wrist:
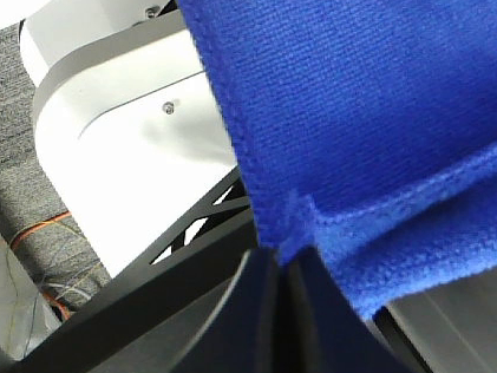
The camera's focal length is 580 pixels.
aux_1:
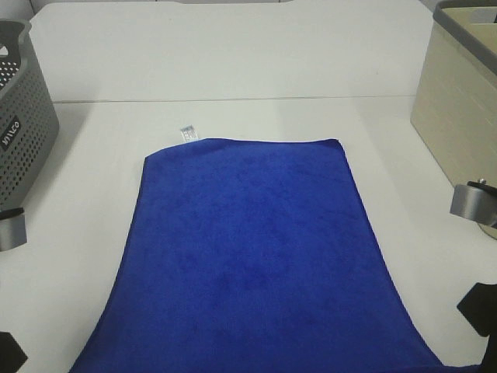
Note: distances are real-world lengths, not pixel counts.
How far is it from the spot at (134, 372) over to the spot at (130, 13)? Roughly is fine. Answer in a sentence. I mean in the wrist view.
The distance is about 0.44 metres.
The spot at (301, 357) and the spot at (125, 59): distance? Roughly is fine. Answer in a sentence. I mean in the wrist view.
That's roughly 0.38 metres.
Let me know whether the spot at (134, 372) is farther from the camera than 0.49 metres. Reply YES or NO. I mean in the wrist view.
NO
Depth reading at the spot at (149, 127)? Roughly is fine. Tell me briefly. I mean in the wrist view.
0.44 metres from the camera.
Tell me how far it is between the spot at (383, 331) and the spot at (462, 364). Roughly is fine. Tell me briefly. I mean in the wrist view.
Roughly 0.06 metres.
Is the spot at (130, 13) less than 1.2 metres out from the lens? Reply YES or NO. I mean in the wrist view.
YES
